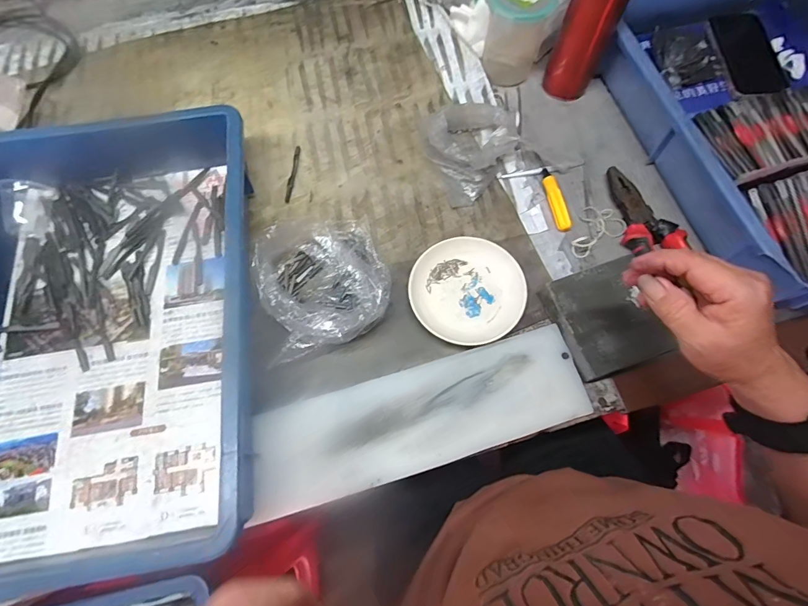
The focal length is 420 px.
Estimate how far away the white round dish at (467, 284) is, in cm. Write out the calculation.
Opposite edges: (407, 291), (527, 291)
Real span ≈ 12.8 cm
Span in the image = 527 - 407 = 120 px
Distance = focal length * real span / span in the image = 420 * 12.8 / 120 = 44.8 cm
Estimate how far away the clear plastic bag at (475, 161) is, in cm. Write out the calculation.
Opposite edges: (465, 103), (465, 207)
Real span ≈ 12.4 cm
Span in the image = 207 - 103 = 104 px
Distance = focal length * real span / span in the image = 420 * 12.4 / 104 = 50.1 cm
